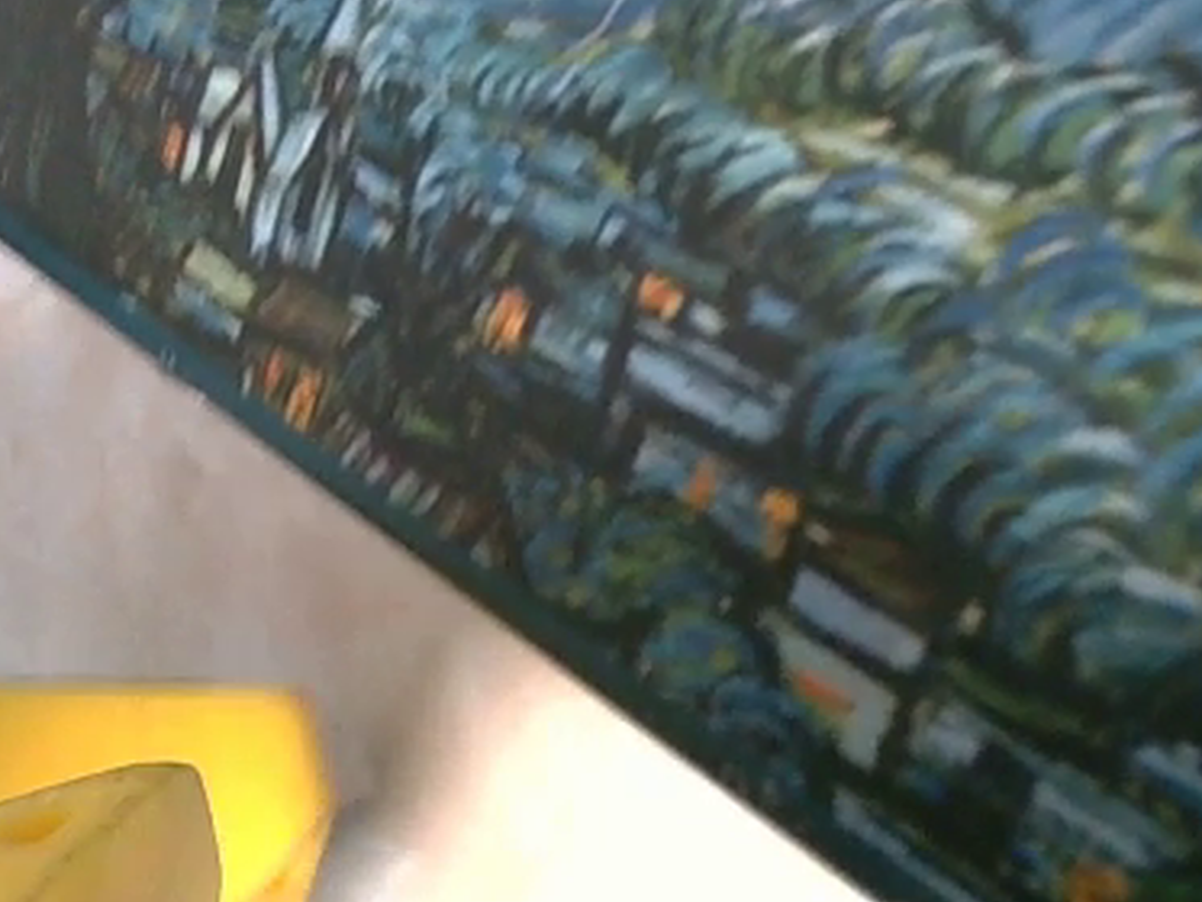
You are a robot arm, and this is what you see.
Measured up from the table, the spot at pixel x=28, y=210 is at 74 mm.
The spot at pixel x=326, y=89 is 74 mm above the table.
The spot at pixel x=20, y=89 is 75 mm above the table.
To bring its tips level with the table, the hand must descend 44 mm.
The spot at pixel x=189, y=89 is 74 mm above the table.
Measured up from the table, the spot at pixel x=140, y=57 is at 74 mm.
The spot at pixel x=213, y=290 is 74 mm above the table.
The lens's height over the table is 121 mm.
